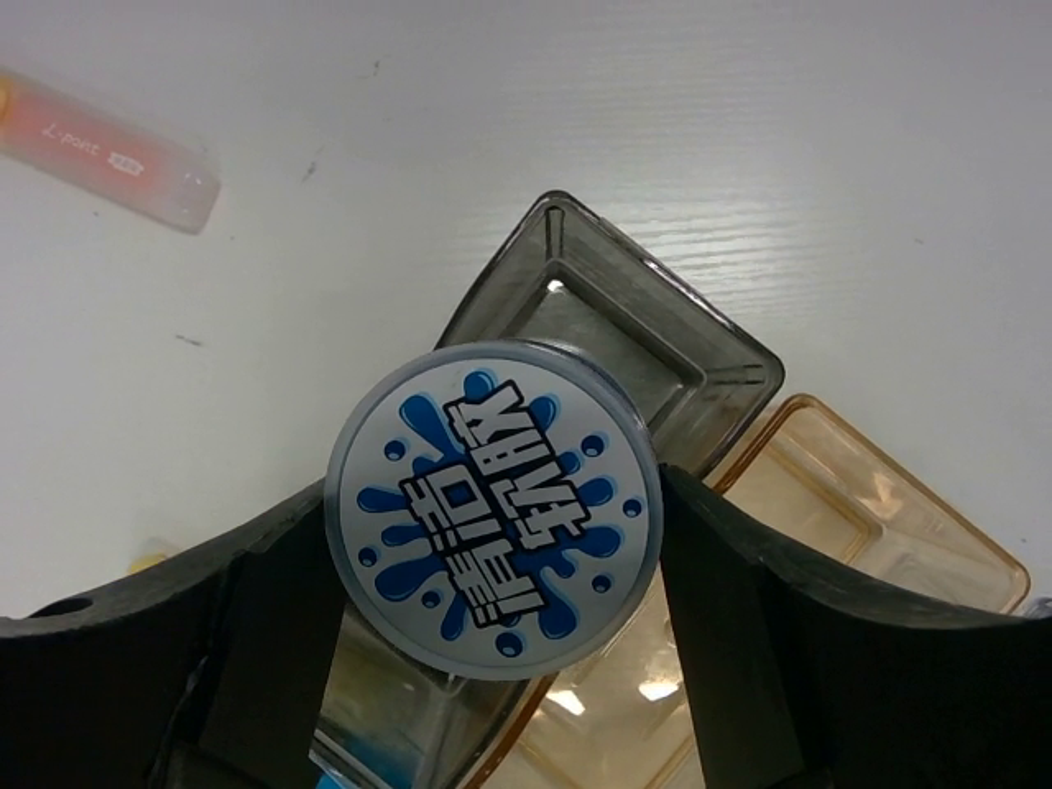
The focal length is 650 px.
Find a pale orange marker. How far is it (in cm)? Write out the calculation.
Position in the image: (129, 165)
Edges: (85, 188), (115, 119)
Size in the image = √((115 - 85)² + (188 - 119)²) = 75 px
Physical size ≈ 2.7 cm
Depth = focal length × physical size / size in the image = 650 × 2.7 / 75 = 23.4 cm
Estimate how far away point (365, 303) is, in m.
0.234
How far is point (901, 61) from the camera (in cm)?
22.9
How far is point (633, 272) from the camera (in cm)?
16.7
